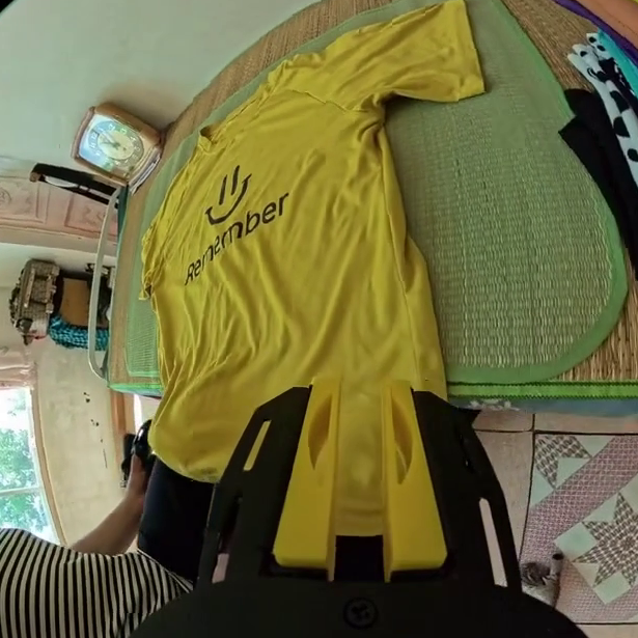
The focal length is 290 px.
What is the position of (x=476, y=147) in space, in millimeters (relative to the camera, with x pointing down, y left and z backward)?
(-167, -135, -226)

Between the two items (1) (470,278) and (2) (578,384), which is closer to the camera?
(2) (578,384)

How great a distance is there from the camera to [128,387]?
70.4cm

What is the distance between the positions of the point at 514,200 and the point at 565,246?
0.057 m

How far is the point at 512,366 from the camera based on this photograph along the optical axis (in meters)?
0.177

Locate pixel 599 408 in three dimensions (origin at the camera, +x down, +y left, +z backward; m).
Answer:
(0.052, -0.198, -0.137)

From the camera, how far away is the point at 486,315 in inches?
7.78

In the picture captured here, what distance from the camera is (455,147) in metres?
0.240

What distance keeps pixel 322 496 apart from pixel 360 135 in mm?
351

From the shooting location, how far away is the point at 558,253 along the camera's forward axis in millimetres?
169

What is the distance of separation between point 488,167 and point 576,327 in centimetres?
15.6

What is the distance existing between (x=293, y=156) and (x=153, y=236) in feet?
1.702

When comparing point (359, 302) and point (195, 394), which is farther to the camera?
point (195, 394)

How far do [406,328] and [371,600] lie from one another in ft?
0.673

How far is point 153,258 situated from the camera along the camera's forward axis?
2.218 feet

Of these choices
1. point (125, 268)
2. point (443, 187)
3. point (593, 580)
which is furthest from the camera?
point (125, 268)

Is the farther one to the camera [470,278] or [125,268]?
[125,268]

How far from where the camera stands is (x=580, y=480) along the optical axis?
419 mm

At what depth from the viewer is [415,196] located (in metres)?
0.259

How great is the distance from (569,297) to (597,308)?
0.87 inches

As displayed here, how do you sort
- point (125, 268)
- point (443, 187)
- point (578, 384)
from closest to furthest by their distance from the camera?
1. point (578, 384)
2. point (443, 187)
3. point (125, 268)

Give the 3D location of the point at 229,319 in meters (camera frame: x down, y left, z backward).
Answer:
(-0.003, 0.116, -0.377)

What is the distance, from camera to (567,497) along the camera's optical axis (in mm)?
428
